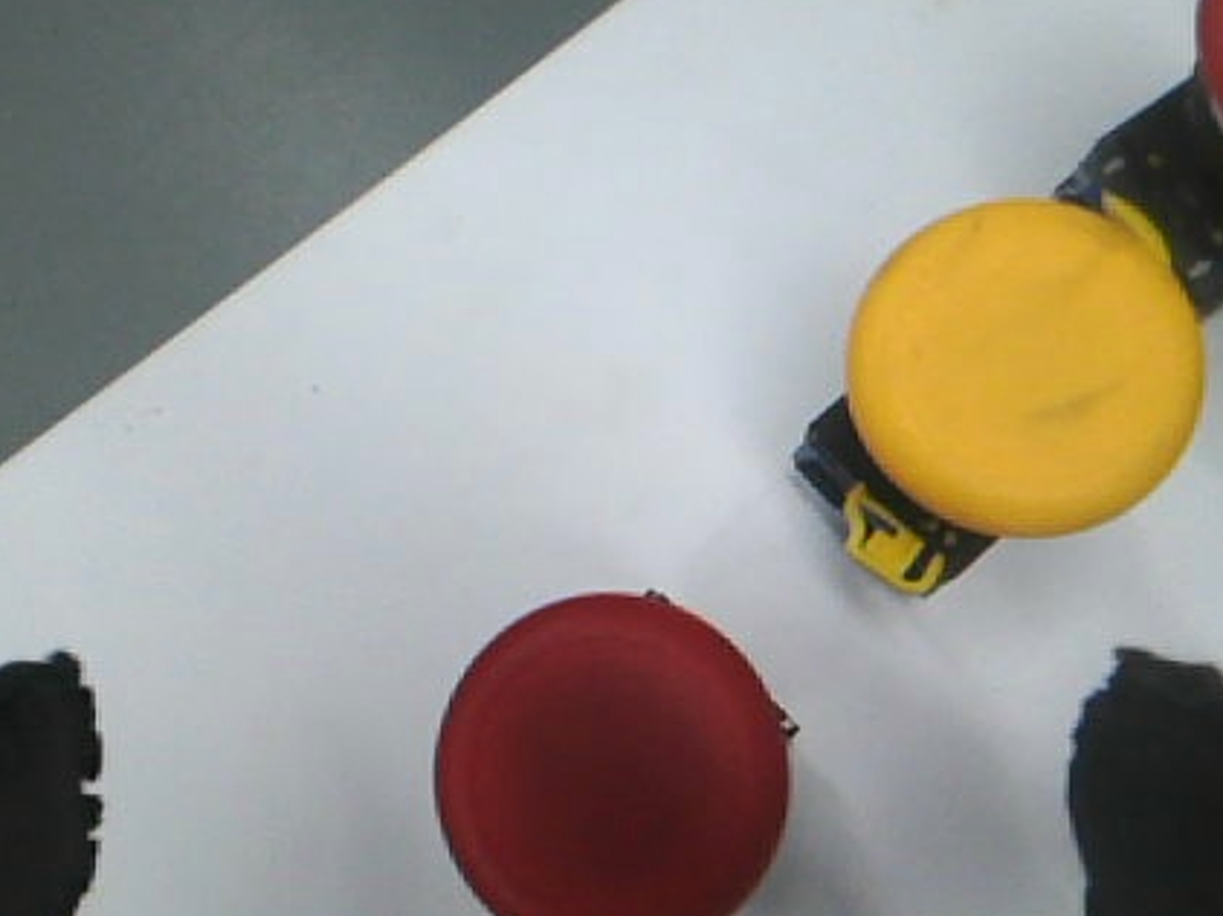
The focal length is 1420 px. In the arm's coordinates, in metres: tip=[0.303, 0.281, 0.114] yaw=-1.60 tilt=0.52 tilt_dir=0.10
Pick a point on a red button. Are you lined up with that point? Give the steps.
Red button: at (612, 769)
Spot straight below the gripper: (603, 801)
Offset right in the picture ≈ 0.001 m
Offset up in the picture ≈ 0.003 m
Picture right, in the arm's axes = (cos(yaw), sin(yaw)) = (cos(-1.60), sin(-1.60)) = (-0.029, -1.000)
Picture up, in the arm's axes = (-sin(yaw), cos(yaw)) = (1.000, -0.029)
Move = offset right × picture right + offset up × picture up = 0.001 × (-0.029, -1.000) + 0.003 × (1.000, -0.029) = (0.003, -0.001) m
Goal = tip + move = (0.303, 0.281) + (0.003, -0.001) = (0.306, 0.280) m
Length of the move = √(0.003² + (-0.001)²) = 0.003 m
Lined up (within 0.02 m)? 0.003 < 0.02, so yes
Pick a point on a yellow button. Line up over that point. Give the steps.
Yellow button: at (1027, 340)
Spot straight below the gripper: (603, 801)
Offset right in the picture ≈ 0.045 m
Offset up in the picture ≈ 0.050 m
Picture right, in the arm's axes = (cos(yaw), sin(yaw)) = (cos(-1.60), sin(-1.60)) = (-0.029, -1.000)
Picture up, in the arm's axes = (-sin(yaw), cos(yaw)) = (1.000, -0.029)
Move = offset right × picture right + offset up × picture up = 0.045 × (-0.029, -1.000) + 0.050 × (1.000, -0.029) = (0.049, -0.046) m
Goal = tip + move = (0.303, 0.281) + (0.049, -0.046) = (0.352, 0.235) m
Length of the move = √(0.049² + (-0.046)²) = 0.067 m
Lined up already (within 0.02 m)? 0.067 ≥ 0.02, so no
